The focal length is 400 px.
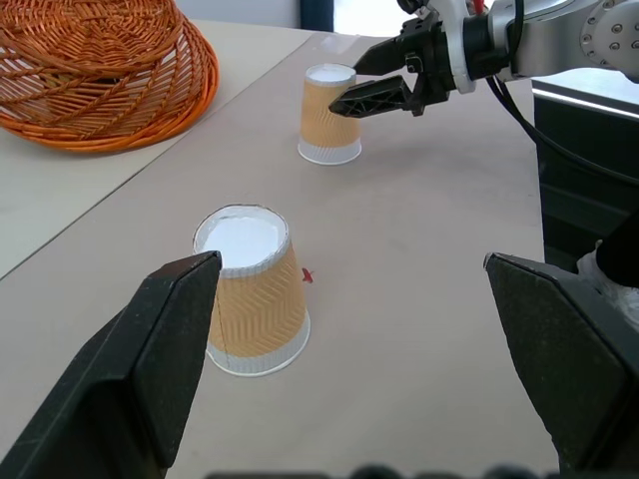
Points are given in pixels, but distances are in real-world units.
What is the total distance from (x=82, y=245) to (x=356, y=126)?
0.864 ft

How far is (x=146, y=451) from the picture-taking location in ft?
0.217

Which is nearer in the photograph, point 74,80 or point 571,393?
point 571,393

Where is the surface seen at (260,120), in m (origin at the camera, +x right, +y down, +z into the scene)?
(-0.073, -0.142, 0.472)

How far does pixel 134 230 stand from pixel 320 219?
0.517 ft

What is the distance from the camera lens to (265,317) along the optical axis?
8.34 inches

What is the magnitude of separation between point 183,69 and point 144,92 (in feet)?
0.202

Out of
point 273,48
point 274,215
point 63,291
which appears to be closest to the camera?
point 274,215

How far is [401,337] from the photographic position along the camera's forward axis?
0.249 metres

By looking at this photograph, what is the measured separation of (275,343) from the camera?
8.94 inches

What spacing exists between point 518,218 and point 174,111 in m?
0.367

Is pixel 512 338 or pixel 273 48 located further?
pixel 273 48

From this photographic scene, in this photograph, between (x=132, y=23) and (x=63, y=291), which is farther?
(x=132, y=23)

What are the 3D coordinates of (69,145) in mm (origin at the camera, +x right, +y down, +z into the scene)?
(-244, -91, 379)

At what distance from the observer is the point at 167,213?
1.138ft

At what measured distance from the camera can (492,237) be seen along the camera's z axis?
0.316 m

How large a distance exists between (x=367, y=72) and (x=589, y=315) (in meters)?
0.343

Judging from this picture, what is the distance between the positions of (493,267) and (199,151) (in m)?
0.378

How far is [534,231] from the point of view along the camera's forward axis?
0.321 meters

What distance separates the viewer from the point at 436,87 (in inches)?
12.77

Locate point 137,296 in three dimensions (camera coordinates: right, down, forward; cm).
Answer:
(-3.4, 1.1, 7.3)

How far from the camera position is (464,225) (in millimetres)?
328

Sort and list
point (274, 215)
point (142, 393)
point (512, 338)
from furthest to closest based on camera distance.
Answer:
point (274, 215), point (512, 338), point (142, 393)
